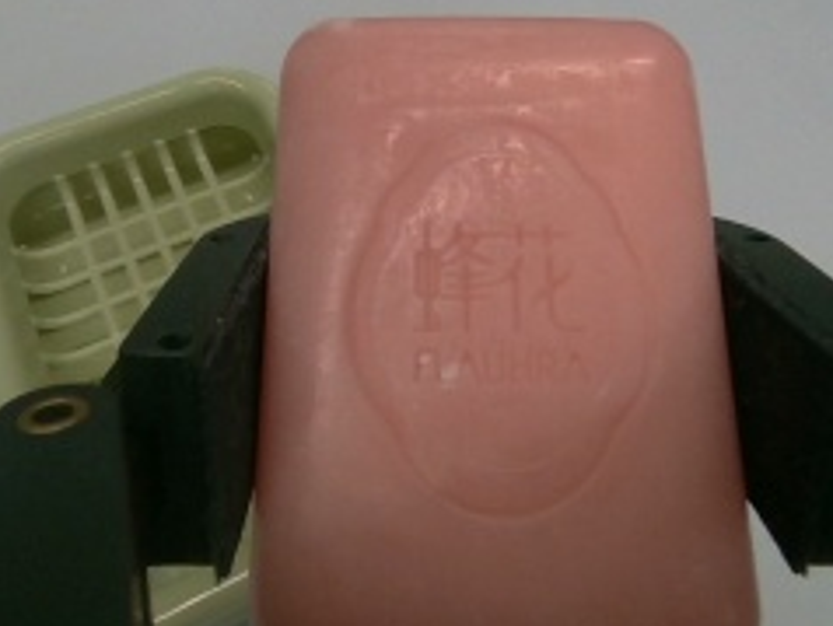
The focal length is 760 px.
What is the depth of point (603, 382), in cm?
7.1
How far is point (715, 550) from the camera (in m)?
0.069
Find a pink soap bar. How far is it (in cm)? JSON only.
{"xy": [498, 487], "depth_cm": 6.8}
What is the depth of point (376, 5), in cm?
25.8
